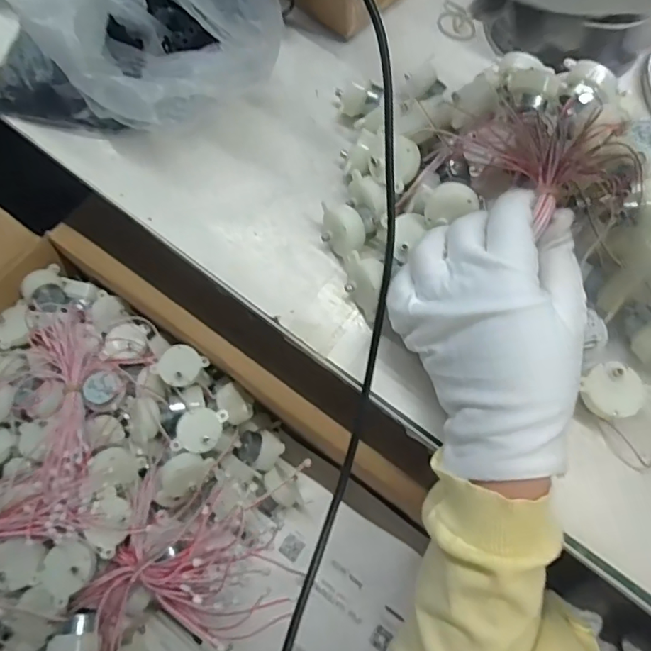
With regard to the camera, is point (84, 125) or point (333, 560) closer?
point (84, 125)

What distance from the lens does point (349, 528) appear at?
1.463 feet

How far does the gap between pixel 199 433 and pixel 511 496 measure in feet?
0.76

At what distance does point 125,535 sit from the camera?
39.6cm

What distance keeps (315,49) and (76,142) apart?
7.57 inches

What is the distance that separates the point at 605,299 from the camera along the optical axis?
32.0cm

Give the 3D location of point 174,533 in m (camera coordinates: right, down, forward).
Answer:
(-0.107, 0.146, 0.406)

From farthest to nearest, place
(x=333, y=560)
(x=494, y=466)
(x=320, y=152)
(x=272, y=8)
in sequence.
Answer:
(x=333, y=560), (x=320, y=152), (x=272, y=8), (x=494, y=466)

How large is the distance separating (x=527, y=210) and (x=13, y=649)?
17.22 inches

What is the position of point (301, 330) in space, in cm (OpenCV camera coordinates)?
(-1.5, 0.1, 33.7)

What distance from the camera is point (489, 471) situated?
26.2cm

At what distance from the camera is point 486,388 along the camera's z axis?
0.26 metres

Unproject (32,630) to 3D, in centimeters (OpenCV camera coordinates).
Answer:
(-19.8, 20.2, 39.7)

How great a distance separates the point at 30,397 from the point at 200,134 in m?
0.24

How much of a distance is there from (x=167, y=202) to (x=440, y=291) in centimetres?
20.7

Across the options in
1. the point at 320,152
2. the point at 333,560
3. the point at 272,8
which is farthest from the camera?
the point at 333,560

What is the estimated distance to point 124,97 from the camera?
1.055ft

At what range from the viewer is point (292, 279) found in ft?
1.13

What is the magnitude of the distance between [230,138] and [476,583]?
1.046 ft

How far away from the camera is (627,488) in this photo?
30.9 centimetres

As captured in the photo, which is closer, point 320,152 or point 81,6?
point 81,6

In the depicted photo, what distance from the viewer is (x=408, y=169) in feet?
1.03

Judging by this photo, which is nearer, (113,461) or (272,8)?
(272,8)
